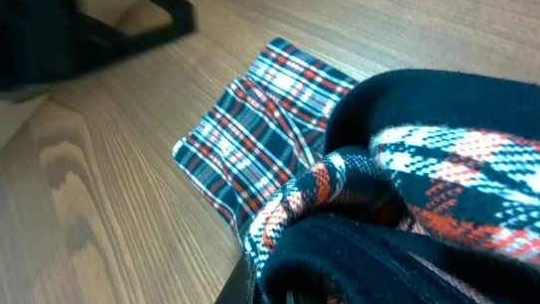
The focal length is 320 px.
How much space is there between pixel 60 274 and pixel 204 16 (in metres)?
0.394

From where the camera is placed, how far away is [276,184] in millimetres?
286

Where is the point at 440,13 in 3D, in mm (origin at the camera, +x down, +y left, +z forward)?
(-135, -166, 307)

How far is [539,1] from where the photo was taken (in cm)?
27.1

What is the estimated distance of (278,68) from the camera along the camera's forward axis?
336 mm

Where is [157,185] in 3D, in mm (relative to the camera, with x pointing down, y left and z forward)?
(39, 133, 383)

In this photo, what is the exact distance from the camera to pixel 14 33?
10.3 cm

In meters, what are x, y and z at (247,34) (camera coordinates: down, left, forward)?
(-0.152, 0.029, 0.417)

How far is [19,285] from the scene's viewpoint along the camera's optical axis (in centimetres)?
42.2

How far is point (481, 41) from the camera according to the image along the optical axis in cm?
27.9

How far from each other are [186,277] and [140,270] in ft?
0.206

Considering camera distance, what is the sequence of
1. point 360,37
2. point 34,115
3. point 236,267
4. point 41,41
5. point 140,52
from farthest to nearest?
point 34,115 > point 360,37 > point 140,52 > point 41,41 > point 236,267

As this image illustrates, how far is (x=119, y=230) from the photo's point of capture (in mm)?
382

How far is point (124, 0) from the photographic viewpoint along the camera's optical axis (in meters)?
0.578

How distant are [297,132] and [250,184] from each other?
0.064 m

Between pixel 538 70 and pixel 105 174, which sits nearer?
pixel 538 70

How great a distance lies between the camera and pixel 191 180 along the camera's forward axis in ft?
1.099

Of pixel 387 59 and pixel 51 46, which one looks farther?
pixel 387 59

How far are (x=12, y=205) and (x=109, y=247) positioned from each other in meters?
0.249

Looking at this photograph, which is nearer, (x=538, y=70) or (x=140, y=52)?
(x=140, y=52)

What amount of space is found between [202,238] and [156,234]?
6.3 centimetres

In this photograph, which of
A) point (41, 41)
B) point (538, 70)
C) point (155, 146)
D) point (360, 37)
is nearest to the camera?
point (41, 41)
